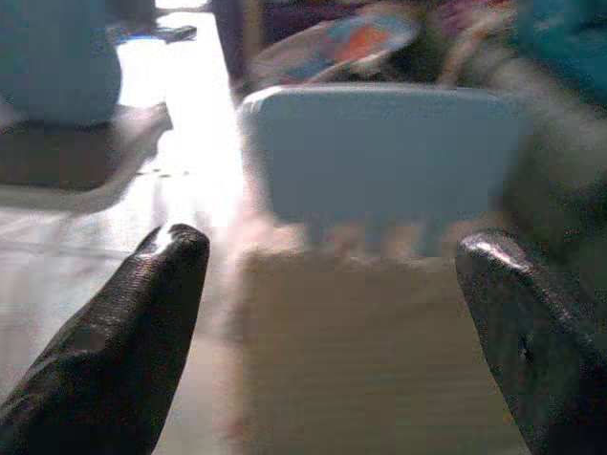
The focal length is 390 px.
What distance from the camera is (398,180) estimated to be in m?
0.535

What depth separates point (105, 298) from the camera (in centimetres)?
6.6

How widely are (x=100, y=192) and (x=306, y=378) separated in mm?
470

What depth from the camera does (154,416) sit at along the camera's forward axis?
7.3 centimetres

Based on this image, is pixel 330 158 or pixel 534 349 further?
pixel 330 158

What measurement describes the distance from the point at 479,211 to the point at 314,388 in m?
0.350

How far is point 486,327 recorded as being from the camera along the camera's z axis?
0.088m

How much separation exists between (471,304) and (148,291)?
0.074 metres

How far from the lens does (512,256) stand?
80 mm

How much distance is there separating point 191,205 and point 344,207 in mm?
782

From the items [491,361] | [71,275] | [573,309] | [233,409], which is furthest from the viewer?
[71,275]

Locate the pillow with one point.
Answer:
(371,360)

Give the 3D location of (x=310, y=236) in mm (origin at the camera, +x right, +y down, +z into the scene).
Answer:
(10, 14, 573)

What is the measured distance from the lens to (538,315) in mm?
67

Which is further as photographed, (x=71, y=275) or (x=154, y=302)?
(x=71, y=275)

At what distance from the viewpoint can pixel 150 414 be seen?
71 mm

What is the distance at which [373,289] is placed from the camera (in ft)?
1.711

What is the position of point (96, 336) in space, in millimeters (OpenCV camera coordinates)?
(-31, 17, 59)
